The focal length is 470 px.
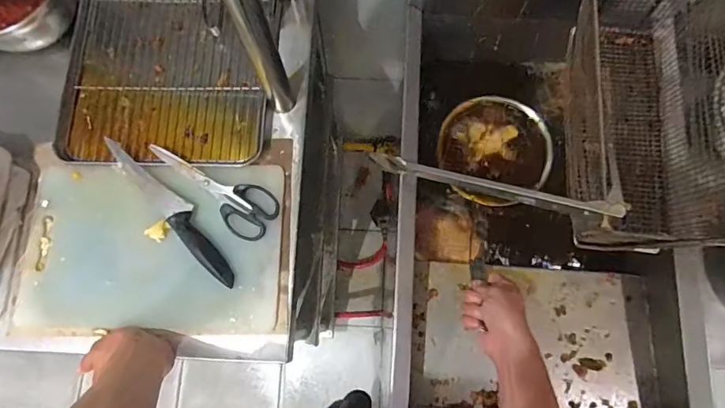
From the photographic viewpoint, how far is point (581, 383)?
649mm

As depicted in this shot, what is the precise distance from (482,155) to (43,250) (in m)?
0.683

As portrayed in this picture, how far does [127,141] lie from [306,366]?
950mm

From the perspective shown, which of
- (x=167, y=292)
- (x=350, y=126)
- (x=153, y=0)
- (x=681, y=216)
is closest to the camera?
(x=167, y=292)

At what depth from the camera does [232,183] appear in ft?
2.130

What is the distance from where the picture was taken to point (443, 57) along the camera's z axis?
775 mm

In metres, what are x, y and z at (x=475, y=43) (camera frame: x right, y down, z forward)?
(0.184, -0.262, 0.762)

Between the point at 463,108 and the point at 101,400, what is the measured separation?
65.6 cm

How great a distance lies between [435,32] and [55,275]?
66.5 centimetres

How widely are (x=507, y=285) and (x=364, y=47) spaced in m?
0.684

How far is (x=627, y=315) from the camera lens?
68.4 cm

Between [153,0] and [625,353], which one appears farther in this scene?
[153,0]

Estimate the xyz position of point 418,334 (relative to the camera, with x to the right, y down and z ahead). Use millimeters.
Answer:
(81, 189, 673)

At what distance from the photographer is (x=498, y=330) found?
539 millimetres

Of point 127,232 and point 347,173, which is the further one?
point 347,173

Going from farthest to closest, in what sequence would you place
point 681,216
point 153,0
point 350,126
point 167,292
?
point 350,126, point 681,216, point 153,0, point 167,292

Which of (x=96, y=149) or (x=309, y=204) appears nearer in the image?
(x=96, y=149)

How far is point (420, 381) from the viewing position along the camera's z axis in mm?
653

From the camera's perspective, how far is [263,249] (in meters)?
0.634

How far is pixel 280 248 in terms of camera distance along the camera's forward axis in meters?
0.645

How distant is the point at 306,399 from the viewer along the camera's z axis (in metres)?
1.396

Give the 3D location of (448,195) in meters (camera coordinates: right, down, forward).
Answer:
(0.143, -0.014, 0.779)

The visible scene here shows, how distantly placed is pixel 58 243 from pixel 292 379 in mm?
914
